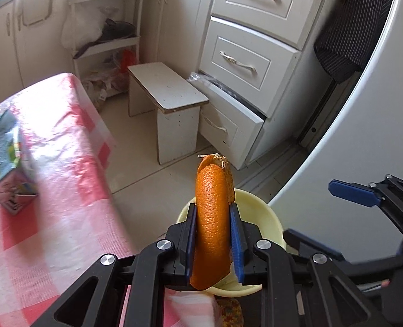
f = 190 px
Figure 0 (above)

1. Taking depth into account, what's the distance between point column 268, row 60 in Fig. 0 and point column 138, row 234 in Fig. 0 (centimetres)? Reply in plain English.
Measured point to point, point column 268, row 60 in Fig. 0 and point column 138, row 234 in Fig. 0 are 62.3 centimetres apart.
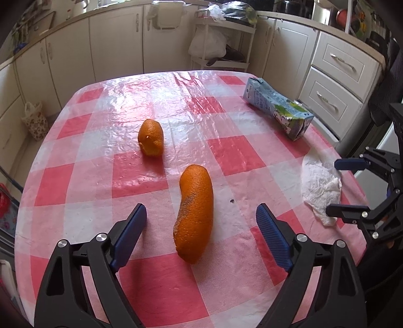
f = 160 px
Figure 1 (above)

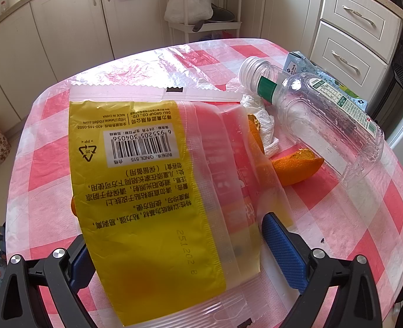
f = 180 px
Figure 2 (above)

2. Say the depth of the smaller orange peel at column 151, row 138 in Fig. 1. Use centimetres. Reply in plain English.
The distance between the lens and the smaller orange peel at column 151, row 138 in Fig. 1 is 15.0 centimetres.
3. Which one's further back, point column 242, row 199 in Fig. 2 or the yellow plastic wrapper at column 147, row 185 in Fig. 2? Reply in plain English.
Seen from the camera, of point column 242, row 199 in Fig. 2 and the yellow plastic wrapper at column 147, row 185 in Fig. 2 the further one is point column 242, row 199 in Fig. 2.
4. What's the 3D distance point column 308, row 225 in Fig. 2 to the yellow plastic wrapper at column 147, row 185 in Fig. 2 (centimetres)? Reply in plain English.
The estimated distance from the yellow plastic wrapper at column 147, row 185 in Fig. 2 to point column 308, row 225 in Fig. 2 is 11.8 centimetres.
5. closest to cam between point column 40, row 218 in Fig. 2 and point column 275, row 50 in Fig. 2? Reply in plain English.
Between point column 40, row 218 in Fig. 2 and point column 275, row 50 in Fig. 2, the one that comes first in depth is point column 40, row 218 in Fig. 2.
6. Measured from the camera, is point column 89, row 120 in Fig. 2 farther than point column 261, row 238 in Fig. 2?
No
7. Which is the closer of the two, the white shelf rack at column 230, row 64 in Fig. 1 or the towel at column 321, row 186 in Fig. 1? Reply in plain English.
Of the white shelf rack at column 230, row 64 in Fig. 1 and the towel at column 321, row 186 in Fig. 1, the shallower in depth is the towel.
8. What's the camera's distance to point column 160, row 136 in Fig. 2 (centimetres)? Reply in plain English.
The z-distance from the camera to point column 160, row 136 in Fig. 2 is 7.8 centimetres.
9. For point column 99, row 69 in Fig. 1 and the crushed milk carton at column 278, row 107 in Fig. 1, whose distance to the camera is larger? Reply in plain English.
Between point column 99, row 69 in Fig. 1 and the crushed milk carton at column 278, row 107 in Fig. 1, the more distant from the lens is point column 99, row 69 in Fig. 1.
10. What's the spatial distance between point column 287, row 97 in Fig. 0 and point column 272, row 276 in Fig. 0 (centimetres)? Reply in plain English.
Taking depth into account, point column 287, row 97 in Fig. 0 and point column 272, row 276 in Fig. 0 are 53.1 centimetres apart.
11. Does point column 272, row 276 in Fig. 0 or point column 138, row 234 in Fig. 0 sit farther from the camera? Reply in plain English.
Between point column 272, row 276 in Fig. 0 and point column 138, row 234 in Fig. 0, the object deeper in the scene is point column 138, row 234 in Fig. 0.
